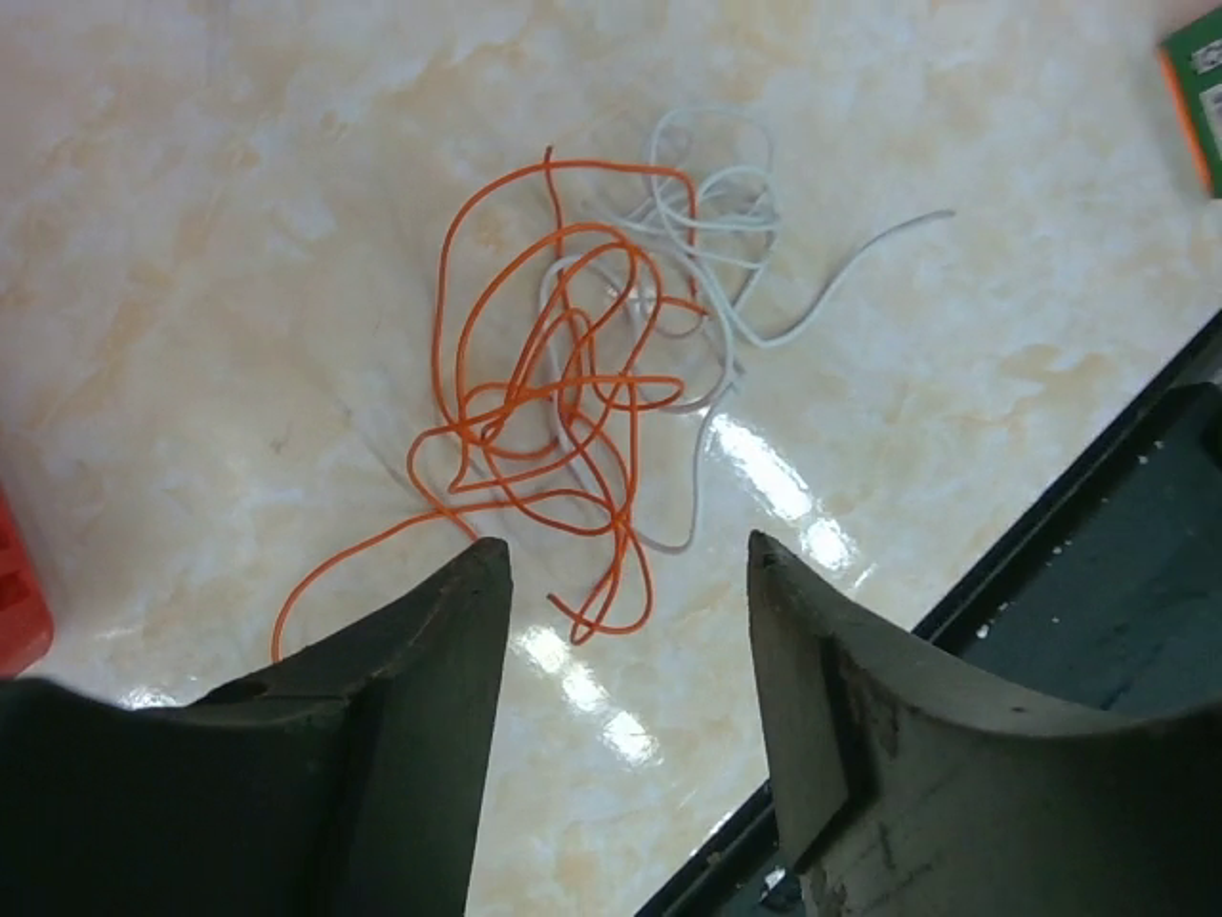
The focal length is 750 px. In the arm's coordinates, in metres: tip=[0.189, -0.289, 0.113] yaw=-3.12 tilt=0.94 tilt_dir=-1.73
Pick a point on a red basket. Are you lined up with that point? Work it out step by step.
Red basket: at (27, 629)
Where the gripper would land, going straight down: (556, 531)
Error right in the picture ≈ -0.142 m
Error up in the picture ≈ -0.023 m
Picture right, in the arm's axes = (cos(yaw), sin(yaw)) = (cos(-3.12), sin(-3.12)) = (-1.000, -0.022)
Picture up, in the arm's axes = (-sin(yaw), cos(yaw)) = (0.022, -1.000)
Move = error right × picture right + error up × picture up = -0.142 × (-1.000, -0.022) + (-0.023) × (0.022, -1.000) = (0.141, 0.026) m
New position = tip + move = (0.189, -0.289) + (0.141, 0.026) = (0.330, -0.263) m
Length of the move = √(0.141² + 0.026²) = 0.143 m
Lined up (within 0.02 m)? 0.143 ≥ 0.02, so no
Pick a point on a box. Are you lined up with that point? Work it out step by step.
Box: at (1190, 56)
Where the gripper would land, going straight down: (556, 531)
Error right in the picture ≈ 0.254 m
Error up in the picture ≈ 0.189 m
Picture right, in the arm's axes = (cos(yaw), sin(yaw)) = (cos(-3.12), sin(-3.12)) = (-1.000, -0.022)
Picture up, in the arm's axes = (-sin(yaw), cos(yaw)) = (0.022, -1.000)
Move = error right × picture right + error up × picture up = 0.254 × (-1.000, -0.022) + 0.189 × (0.022, -1.000) = (-0.250, -0.195) m
New position = tip + move = (0.189, -0.289) + (-0.250, -0.195) = (-0.061, -0.484) m
Length of the move = √((-0.250)² + (-0.195)²) = 0.317 m
Lined up (within 0.02 m)? 0.317 ≥ 0.02, so no
